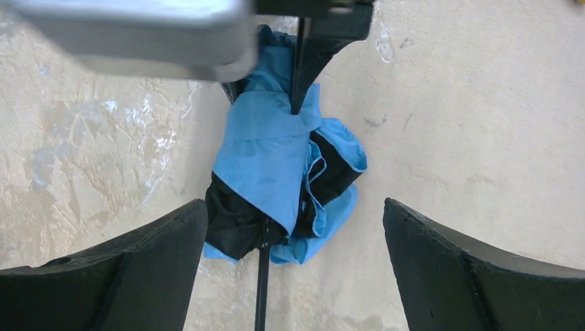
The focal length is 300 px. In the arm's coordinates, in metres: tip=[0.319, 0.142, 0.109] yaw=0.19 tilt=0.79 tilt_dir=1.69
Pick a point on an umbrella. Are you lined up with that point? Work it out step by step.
Umbrella: at (291, 161)
Going straight down, the gripper lands at: (289, 207)
Offset right in the picture ≈ 0.002 m
Offset up in the picture ≈ 0.030 m
Picture right, in the arm's axes = (cos(yaw), sin(yaw)) = (cos(0.19), sin(0.19)) = (0.982, 0.189)
Picture up, in the arm's axes = (-sin(yaw), cos(yaw)) = (-0.189, 0.982)
Move = offset right × picture right + offset up × picture up = 0.002 × (0.982, 0.189) + 0.030 × (-0.189, 0.982) = (-0.004, 0.030) m
Goal = tip + move = (0.319, 0.142) + (-0.004, 0.030) = (0.315, 0.172) m
Length of the move = √((-0.004)² + 0.030²) = 0.030 m
Lined up (within 0.02 m)? 0.030 ≥ 0.02, so no
